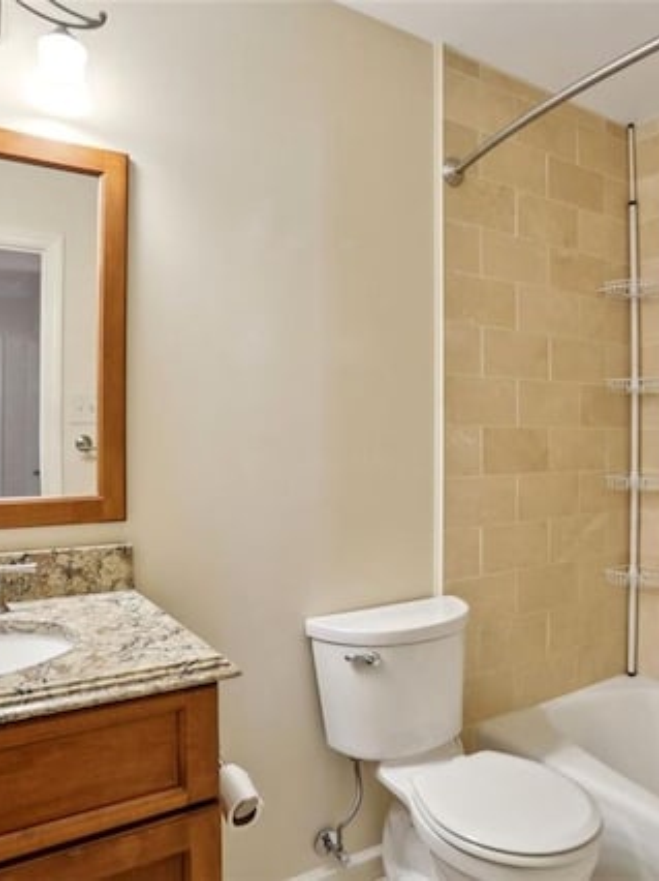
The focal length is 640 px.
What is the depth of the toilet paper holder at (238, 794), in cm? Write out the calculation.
Edges: (226, 761), (243, 827)
Physical size ≈ 11.4 cm
Size in the image = √((243 - 226)² + (827 - 761)²) = 68 px
Depth = focal length × physical size / size in the image = 640 × 11.4 / 68 = 107.3 cm
